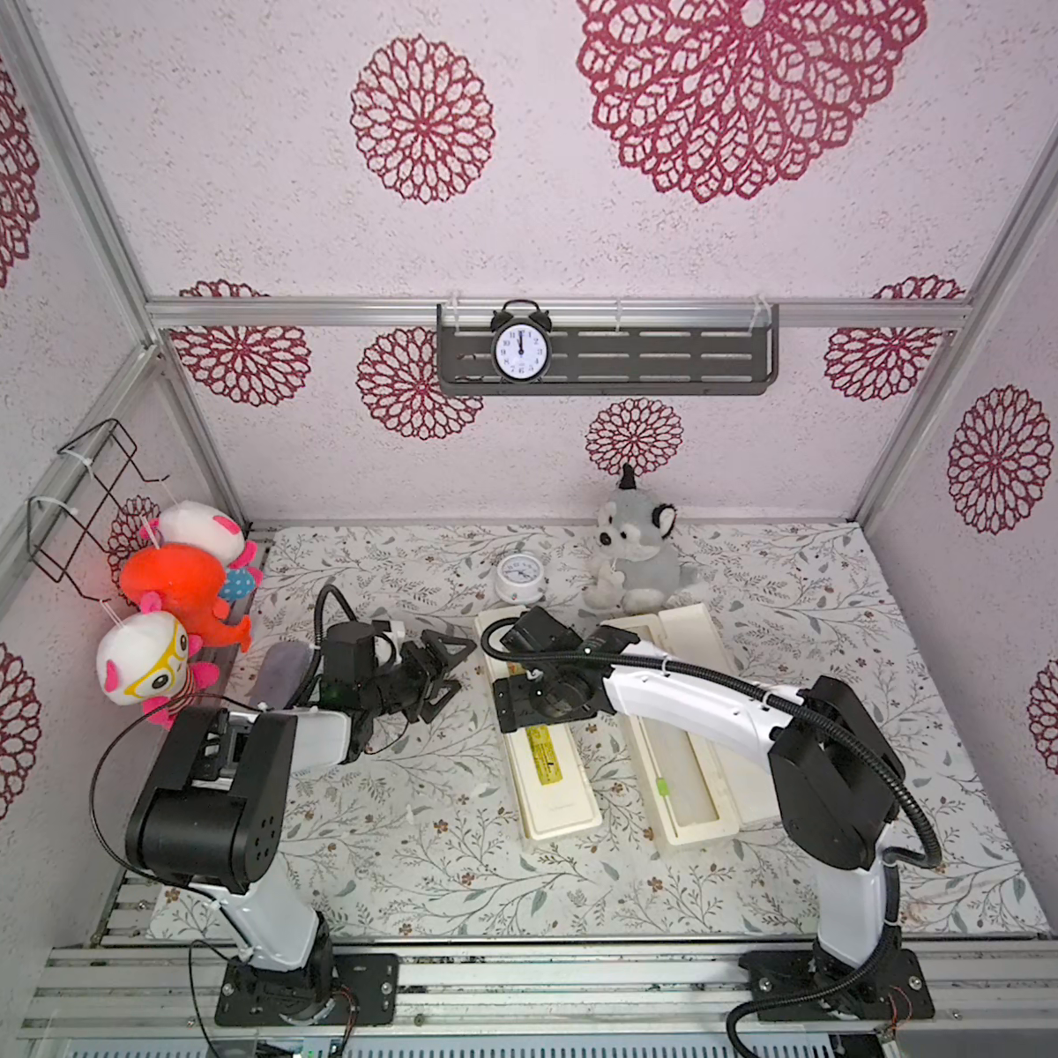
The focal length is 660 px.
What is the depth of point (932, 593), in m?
1.092
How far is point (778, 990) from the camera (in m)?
0.751
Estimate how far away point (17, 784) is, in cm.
73.7
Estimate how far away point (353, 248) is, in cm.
89.1
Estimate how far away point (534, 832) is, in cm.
79.2
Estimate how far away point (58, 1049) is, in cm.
72.7
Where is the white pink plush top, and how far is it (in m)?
(204, 526), 0.965 m
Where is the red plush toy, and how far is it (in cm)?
(186, 579), 89.0 cm
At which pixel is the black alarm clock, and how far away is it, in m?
(519, 341), 0.911 m
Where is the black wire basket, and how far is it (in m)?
(85, 474), 0.794 m
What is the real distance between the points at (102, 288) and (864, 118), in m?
0.995
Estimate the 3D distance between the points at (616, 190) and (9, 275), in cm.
71.5
